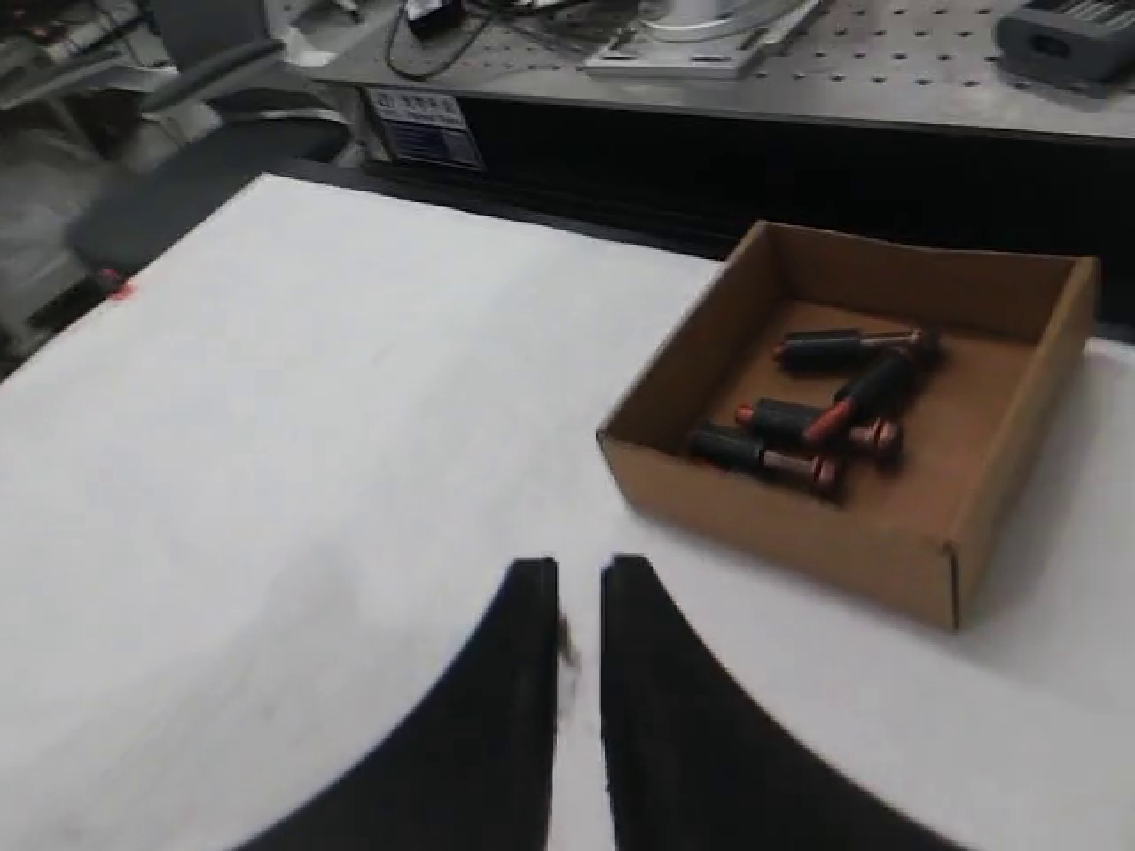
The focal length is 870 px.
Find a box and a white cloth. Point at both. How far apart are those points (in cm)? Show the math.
Box: pixel (908, 539), depth ≈ 31.6 cm
White cloth: pixel (281, 465), depth ≈ 53.5 cm
Difference in the image plane ≈ 30.5 cm
Depth difference = 53.5 − 31.6 = 21.9 cm
Straight-line distance = √(difference in the image plane² + depth difference²) = √(30.5² + 21.9²) = 37.5 cm
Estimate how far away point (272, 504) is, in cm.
51.0
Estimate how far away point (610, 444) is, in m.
0.402
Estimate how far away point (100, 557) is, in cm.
51.8
